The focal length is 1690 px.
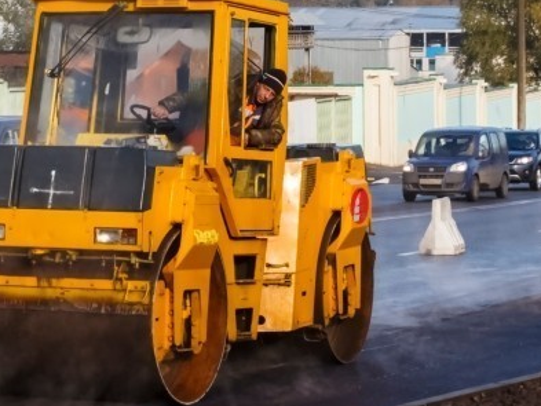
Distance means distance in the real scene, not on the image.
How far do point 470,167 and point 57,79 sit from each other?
28.1 meters

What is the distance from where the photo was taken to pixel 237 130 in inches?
432

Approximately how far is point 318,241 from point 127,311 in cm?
251

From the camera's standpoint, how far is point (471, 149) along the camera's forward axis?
1546 inches

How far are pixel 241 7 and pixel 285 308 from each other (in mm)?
2085

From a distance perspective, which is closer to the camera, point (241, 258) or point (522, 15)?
point (241, 258)

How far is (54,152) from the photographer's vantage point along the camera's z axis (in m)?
10.1

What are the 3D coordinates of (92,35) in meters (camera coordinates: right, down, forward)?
(-1.16, -1.10, 11.07)

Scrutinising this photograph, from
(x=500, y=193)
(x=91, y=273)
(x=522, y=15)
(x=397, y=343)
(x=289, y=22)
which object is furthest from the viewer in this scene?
(x=522, y=15)

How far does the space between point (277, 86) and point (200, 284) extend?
4.85 feet

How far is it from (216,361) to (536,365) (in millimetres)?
3425

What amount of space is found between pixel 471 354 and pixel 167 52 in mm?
4272

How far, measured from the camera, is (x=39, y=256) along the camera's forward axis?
33.0ft

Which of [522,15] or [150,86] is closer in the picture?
[150,86]

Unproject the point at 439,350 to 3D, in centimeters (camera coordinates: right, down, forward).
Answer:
(140, 122, 1398)

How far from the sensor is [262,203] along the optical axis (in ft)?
36.9

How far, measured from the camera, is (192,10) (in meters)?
10.8

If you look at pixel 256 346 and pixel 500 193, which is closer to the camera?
pixel 256 346

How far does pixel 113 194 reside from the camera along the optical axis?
32.6 feet

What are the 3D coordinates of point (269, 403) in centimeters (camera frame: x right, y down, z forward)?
(-1, 132, 1111)

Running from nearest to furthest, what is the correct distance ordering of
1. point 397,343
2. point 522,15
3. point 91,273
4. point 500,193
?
point 91,273, point 397,343, point 500,193, point 522,15

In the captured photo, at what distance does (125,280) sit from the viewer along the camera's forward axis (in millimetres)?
9876

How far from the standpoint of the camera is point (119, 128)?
1093cm
